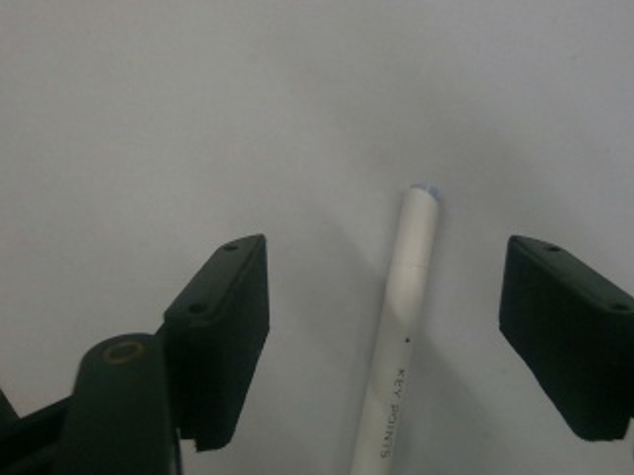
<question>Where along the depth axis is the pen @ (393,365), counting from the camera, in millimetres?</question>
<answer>139 millimetres</answer>
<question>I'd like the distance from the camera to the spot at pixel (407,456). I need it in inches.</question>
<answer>5.7 inches</answer>
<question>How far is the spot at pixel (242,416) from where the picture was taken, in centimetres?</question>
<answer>14.9 centimetres</answer>
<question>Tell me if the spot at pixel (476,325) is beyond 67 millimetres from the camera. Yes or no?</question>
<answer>yes</answer>
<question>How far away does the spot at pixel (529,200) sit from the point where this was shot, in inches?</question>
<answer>6.1 inches</answer>
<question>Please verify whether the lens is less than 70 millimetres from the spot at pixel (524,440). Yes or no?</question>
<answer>no</answer>
